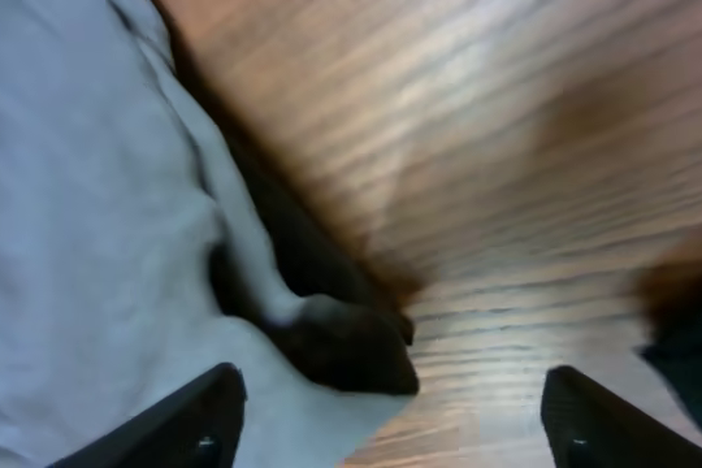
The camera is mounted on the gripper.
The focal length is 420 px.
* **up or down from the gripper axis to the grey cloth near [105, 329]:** down
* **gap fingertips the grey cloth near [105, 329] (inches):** 7.4
